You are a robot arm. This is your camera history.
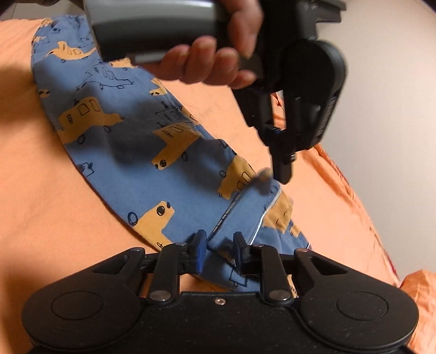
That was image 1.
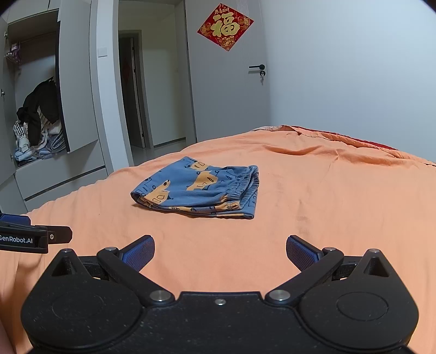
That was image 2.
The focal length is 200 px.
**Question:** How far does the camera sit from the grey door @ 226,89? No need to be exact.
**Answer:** 1913 mm

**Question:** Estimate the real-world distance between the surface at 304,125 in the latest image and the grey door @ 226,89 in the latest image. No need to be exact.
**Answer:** 864 mm

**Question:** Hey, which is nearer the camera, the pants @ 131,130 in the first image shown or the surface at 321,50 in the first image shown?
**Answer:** The surface at 321,50 in the first image shown

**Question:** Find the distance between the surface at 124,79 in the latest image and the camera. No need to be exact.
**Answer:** 3009 mm

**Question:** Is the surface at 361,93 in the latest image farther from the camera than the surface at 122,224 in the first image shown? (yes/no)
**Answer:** Yes

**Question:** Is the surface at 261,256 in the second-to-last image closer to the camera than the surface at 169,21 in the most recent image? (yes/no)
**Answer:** Yes

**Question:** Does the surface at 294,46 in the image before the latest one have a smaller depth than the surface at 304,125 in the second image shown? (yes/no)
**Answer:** Yes

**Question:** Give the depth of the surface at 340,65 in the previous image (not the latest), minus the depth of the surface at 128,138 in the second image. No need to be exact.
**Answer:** -1590 mm

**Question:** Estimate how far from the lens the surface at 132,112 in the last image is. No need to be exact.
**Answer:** 3221 mm

